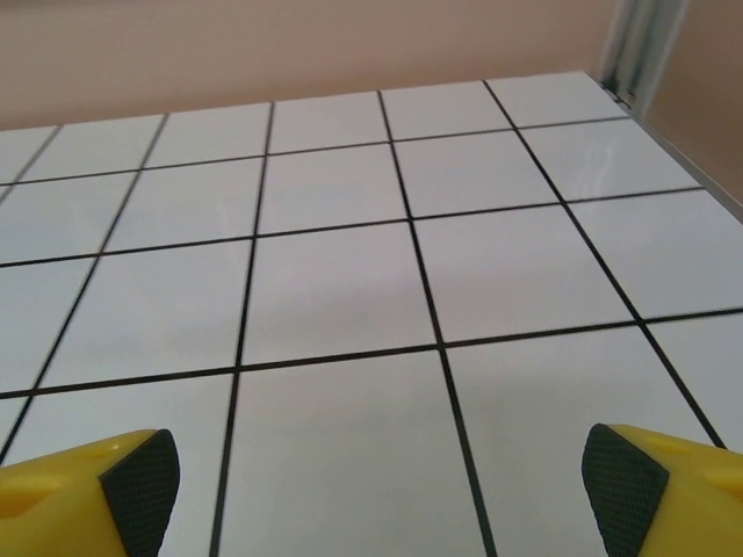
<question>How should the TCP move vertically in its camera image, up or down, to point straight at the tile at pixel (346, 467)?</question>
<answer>Nudge it down.</answer>
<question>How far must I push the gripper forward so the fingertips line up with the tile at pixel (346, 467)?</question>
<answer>Around 66 mm forward.</answer>
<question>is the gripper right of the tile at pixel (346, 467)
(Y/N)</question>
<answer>Y</answer>
